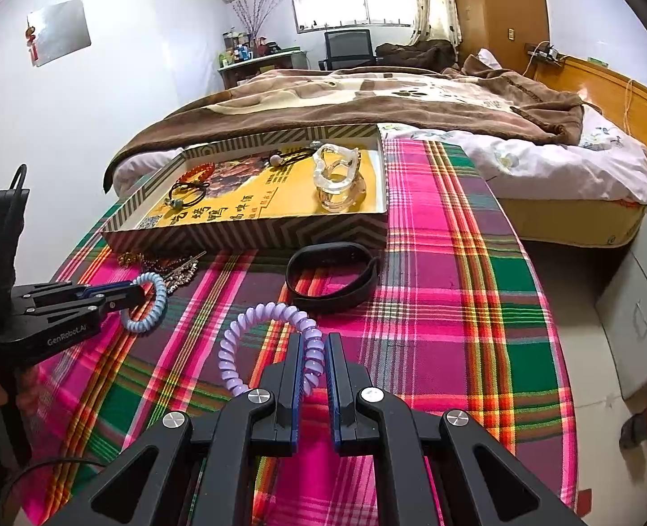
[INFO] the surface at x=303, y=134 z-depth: 376 mm.
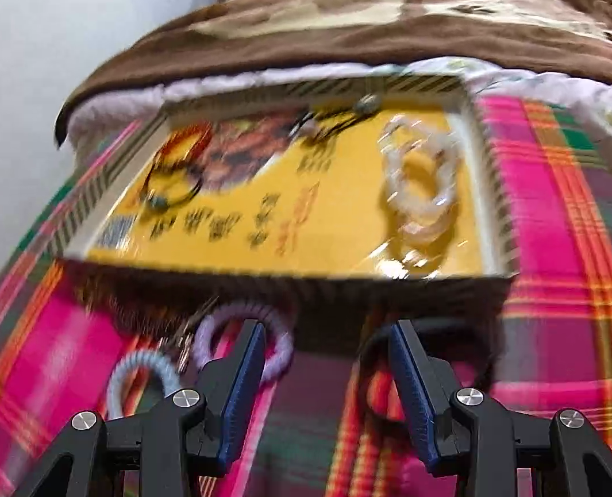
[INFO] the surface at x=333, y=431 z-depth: 145 mm.
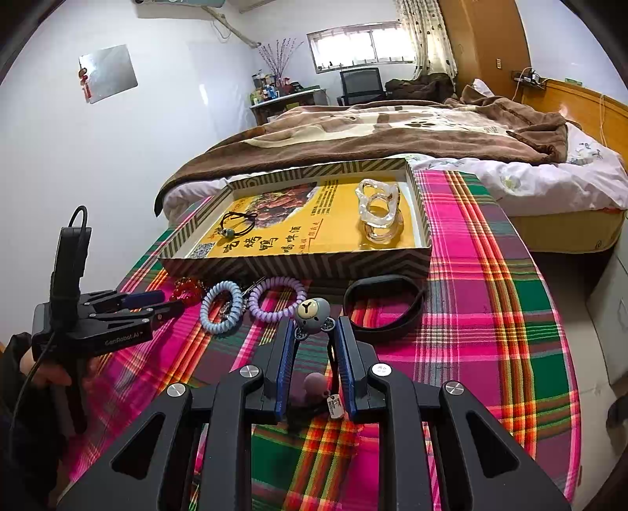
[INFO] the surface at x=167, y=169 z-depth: 1363 mm.
